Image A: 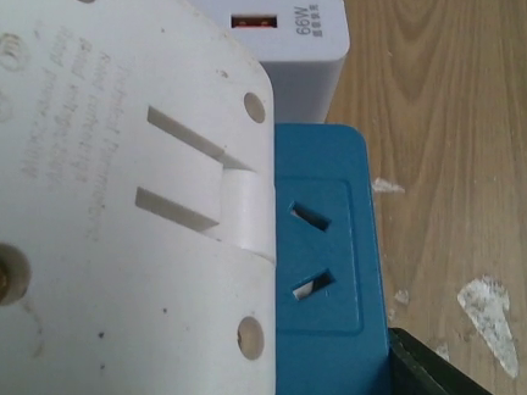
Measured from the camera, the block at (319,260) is 8.9 centimetres away.
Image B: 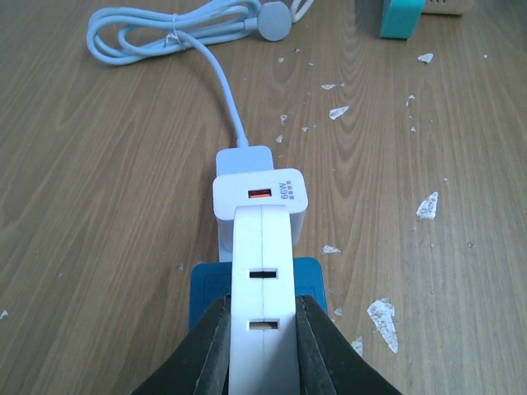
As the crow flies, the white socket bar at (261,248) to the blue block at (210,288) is 6.1 centimetres.
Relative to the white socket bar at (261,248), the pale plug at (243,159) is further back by 15.5 centimetres.
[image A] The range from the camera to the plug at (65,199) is 5.3 centimetres.
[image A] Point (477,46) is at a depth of 23.4 centimetres.
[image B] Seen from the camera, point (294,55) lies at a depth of 34.2 centimetres.
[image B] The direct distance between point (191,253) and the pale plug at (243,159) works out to 8.1 centimetres.
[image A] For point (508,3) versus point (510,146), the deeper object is point (508,3).
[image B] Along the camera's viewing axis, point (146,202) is 26.9 centimetres out.
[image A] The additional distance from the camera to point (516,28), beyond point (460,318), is 6.5 centimetres.
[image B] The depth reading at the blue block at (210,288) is 14.0 centimetres.
